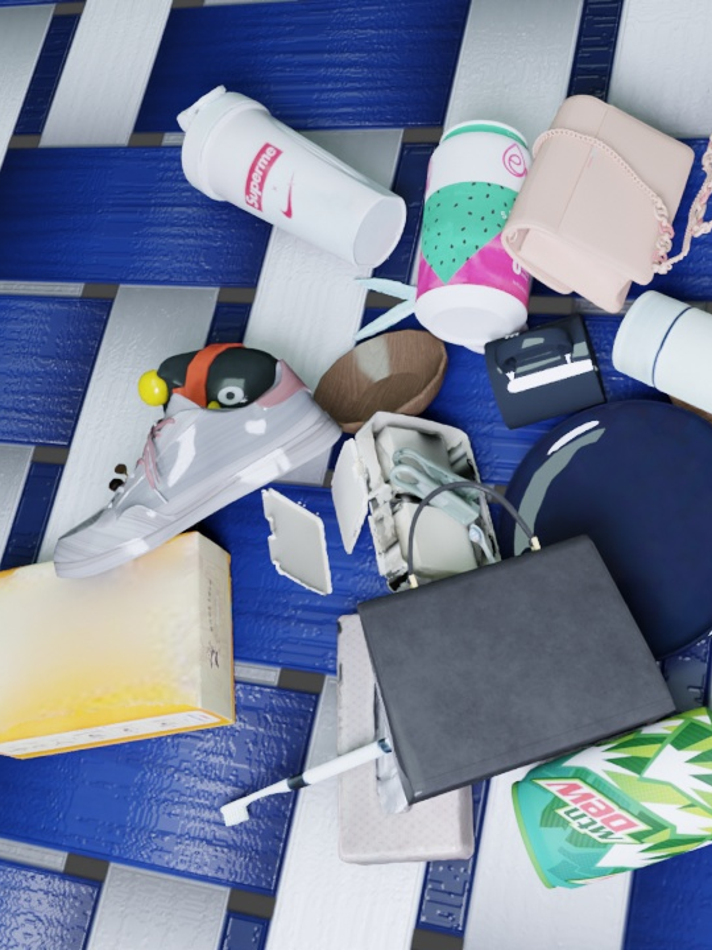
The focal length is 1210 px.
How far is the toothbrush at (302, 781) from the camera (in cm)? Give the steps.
Edge pixels: (222, 818), (391, 743)
Actual size across the view ~ 13.2 cm
Size in the image = sqrt((391 - 222)**2 + (818 - 743)**2) = 185 px
Depth = focal length * actual size / size in the image = 1210 * 13.2 / 185 = 86.3 cm
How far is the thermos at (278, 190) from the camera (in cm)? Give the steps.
Edge pixels: (177, 118), (402, 232)
Actual size across the view ~ 22.1 cm
Size in the image = sqrt((402 - 177)**2 + (232 - 118)**2) = 252 px
Depth = focal length * actual size / size in the image = 1210 * 22.1 / 252 = 106.1 cm
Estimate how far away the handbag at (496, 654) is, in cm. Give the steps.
Edge pixels: (379, 711), (637, 625)
Actual size across the view ~ 18.3 cm
Size in the image = sqrt((637 - 379)**2 + (711 - 625)**2) = 272 px
Depth = focal length * actual size / size in the image = 1210 * 18.3 / 272 = 81.4 cm
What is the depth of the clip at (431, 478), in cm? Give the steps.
Edge pixels: (393, 464), (479, 508)
Actual size across the view ~ 7.1 cm
Size in the image = sqrt((479 - 393)**2 + (508 - 464)**2) = 97 px
Depth = focal length * actual size / size in the image = 1210 * 7.1 / 97 = 88.6 cm
